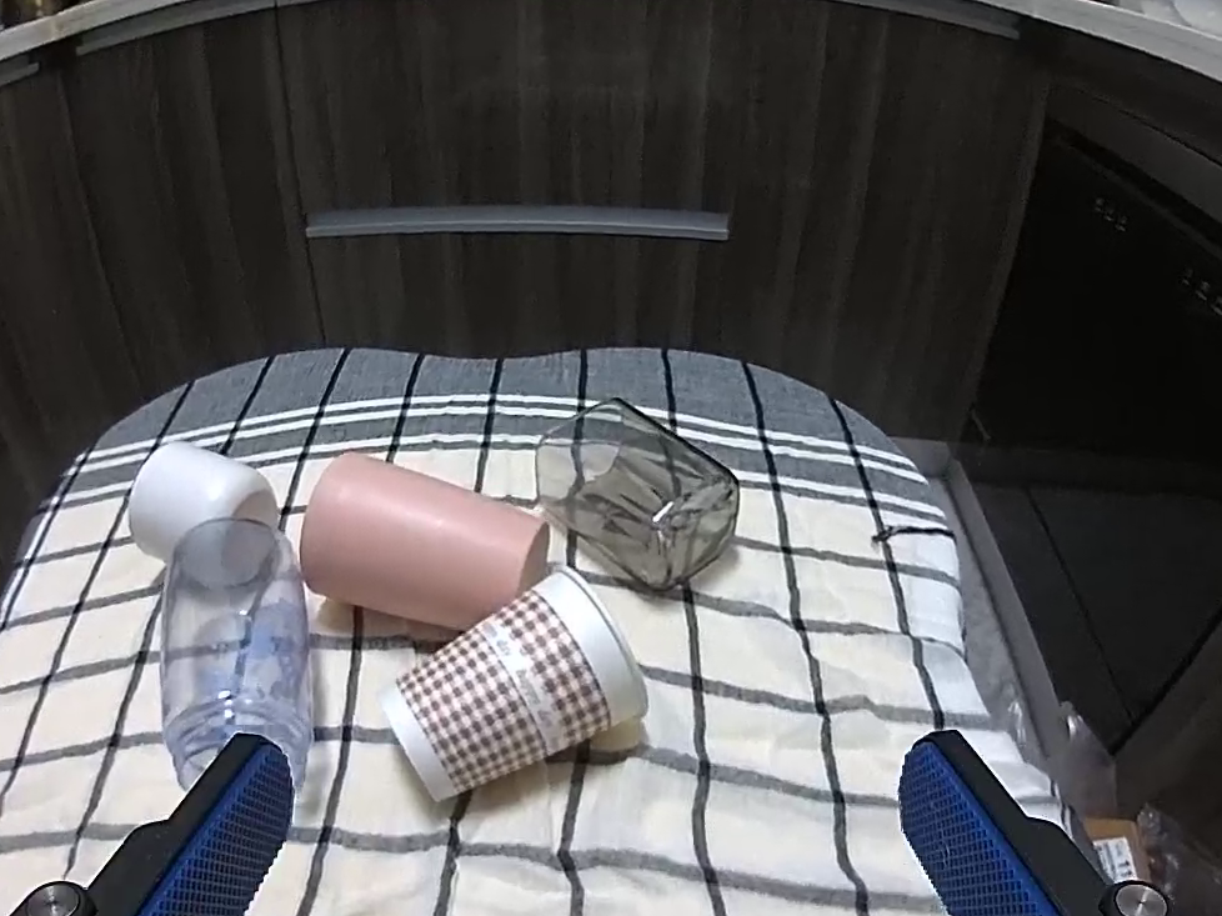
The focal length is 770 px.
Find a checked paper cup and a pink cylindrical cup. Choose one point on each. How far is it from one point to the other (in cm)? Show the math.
Checked paper cup: pixel (537, 677), depth: about 28.8 cm
Pink cylindrical cup: pixel (399, 541), depth: about 34.2 cm
Offset in the image plane: about 8.4 cm
Depth offset = 34.2 - 28.8 = 5.4 cm
Straight-line distance = sqrt(offset in the image plane^2 + depth offset^2) = sqrt(8.4^2 + 5.4^2) = 10.0 cm
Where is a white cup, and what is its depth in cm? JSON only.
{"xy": [184, 485], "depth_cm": 36.2}
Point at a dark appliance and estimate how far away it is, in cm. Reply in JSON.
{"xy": [1177, 350], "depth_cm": 56.7}
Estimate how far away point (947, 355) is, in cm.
106.4
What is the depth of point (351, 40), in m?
0.811
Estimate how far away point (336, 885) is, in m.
0.273
